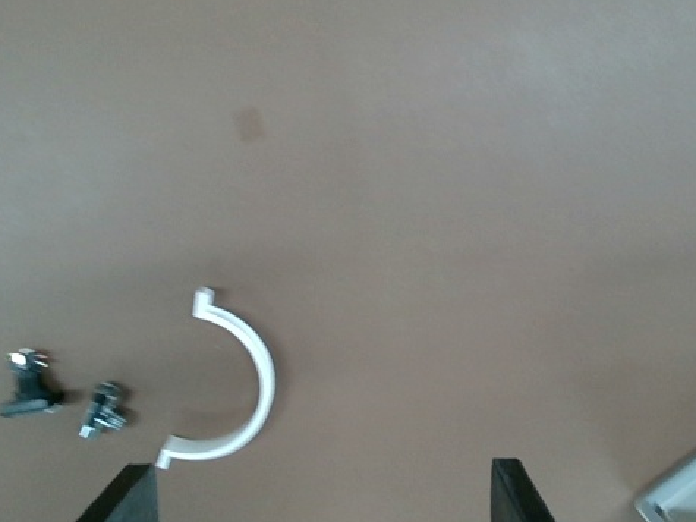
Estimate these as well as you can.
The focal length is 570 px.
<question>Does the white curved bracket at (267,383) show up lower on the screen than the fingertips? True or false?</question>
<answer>False.</answer>
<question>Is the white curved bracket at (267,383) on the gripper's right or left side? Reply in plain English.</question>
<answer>I'd say left.</answer>
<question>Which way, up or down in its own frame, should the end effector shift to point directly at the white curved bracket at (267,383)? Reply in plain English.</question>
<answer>Move the gripper down.</answer>
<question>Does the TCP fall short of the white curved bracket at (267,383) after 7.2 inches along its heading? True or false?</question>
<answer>true</answer>
